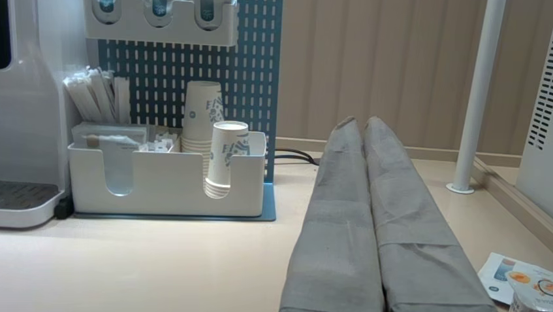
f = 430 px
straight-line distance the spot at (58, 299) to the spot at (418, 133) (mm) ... 823
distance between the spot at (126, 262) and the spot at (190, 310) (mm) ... 130
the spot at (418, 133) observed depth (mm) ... 1027
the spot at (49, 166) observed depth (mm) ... 685
